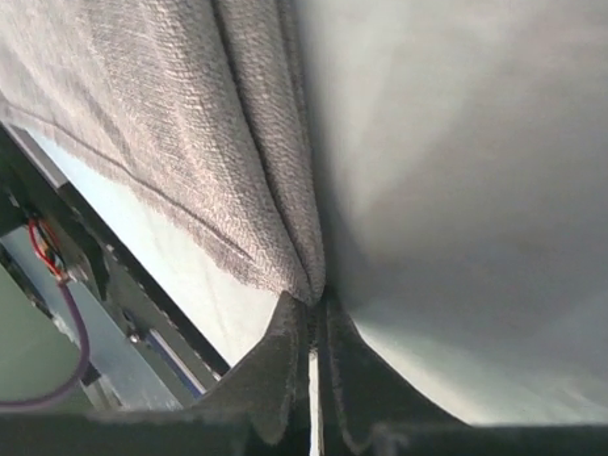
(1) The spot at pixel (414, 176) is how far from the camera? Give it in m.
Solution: About 0.098 meters.
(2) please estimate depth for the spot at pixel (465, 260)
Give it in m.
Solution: About 0.100 meters.
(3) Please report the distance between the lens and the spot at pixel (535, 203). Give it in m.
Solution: About 0.082 meters.
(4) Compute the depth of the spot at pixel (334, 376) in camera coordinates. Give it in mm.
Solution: About 89 millimeters.
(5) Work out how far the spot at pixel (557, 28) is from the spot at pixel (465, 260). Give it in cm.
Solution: About 4.5 centimeters.
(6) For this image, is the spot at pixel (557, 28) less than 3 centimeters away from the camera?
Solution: No.
